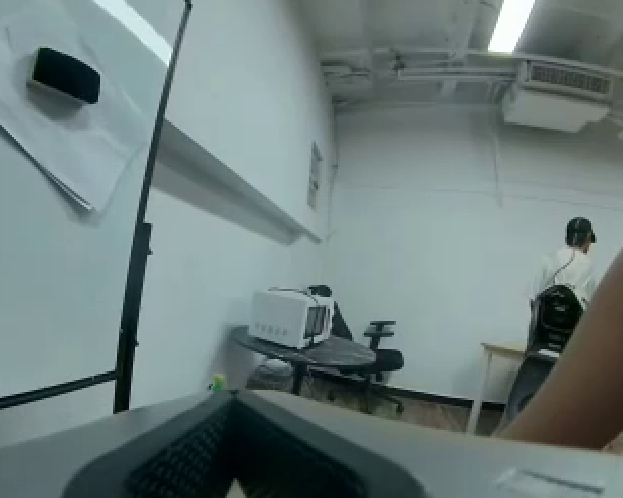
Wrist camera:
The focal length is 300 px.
the point at 489,121 camera depth: 3.07 meters.
the point at 137,235 camera distance: 0.53 meters.
lens-to-point at 519,243 distance: 2.90 meters.
est. distance the point at 310,229 to the point at 489,121: 2.34 meters.
the point at 412,165 vs the point at 310,229 closest: The point at 310,229.
the point at 294,288 camera range: 2.82 meters.
